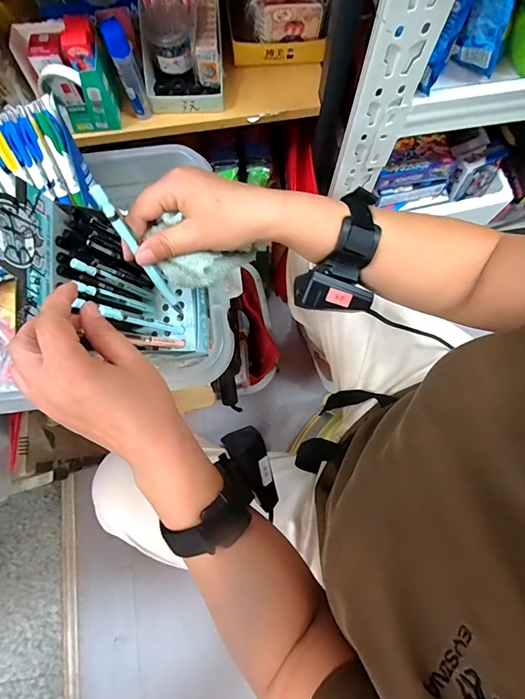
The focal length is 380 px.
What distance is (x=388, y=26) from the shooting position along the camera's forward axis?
1.313ft

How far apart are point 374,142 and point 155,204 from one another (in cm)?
41.8

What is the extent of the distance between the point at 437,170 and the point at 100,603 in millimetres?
1142

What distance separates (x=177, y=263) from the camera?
1.063ft

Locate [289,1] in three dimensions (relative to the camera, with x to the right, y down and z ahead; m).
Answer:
(0.036, -0.461, 0.497)

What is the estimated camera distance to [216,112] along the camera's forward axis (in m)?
0.567

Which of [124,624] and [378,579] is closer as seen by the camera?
[378,579]

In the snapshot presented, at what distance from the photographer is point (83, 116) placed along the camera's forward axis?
1.740ft

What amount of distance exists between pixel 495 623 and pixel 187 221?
30.4 centimetres

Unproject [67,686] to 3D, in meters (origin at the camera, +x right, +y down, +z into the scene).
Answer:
(-0.418, 0.726, 0.807)

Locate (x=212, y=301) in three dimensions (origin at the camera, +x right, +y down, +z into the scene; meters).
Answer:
(-0.056, -0.054, 0.422)

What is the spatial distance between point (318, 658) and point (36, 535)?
0.849 meters

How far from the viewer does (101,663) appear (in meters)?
0.809

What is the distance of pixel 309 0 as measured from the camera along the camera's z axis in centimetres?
49.6

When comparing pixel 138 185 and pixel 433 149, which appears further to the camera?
pixel 433 149

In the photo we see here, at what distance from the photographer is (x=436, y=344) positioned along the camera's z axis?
1.641ft

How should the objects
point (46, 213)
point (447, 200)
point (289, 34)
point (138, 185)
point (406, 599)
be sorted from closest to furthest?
point (406, 599) → point (46, 213) → point (138, 185) → point (289, 34) → point (447, 200)

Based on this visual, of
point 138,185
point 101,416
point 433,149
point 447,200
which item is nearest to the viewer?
point 101,416

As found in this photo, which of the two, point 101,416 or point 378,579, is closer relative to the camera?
point 378,579

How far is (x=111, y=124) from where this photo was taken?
1.812 feet

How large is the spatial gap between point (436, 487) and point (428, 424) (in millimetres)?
50

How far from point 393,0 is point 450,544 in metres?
0.488

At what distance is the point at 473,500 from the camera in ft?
0.683
